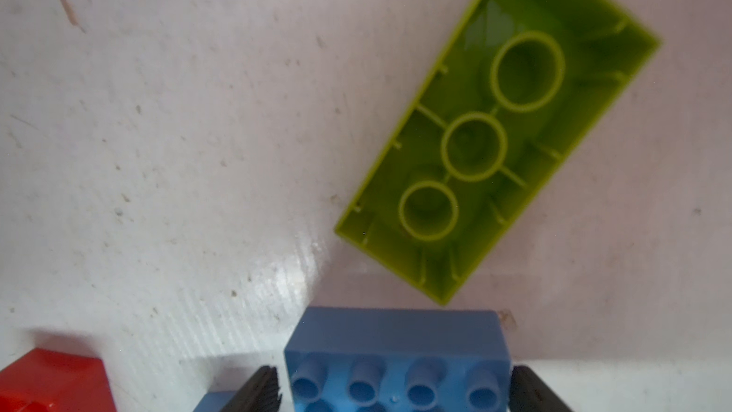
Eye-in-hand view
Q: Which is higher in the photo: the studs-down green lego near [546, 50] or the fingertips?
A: the studs-down green lego near [546, 50]
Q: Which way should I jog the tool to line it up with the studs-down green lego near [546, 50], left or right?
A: right
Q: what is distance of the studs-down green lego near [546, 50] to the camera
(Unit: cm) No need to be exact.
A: 6
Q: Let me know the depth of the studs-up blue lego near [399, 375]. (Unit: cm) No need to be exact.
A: 9
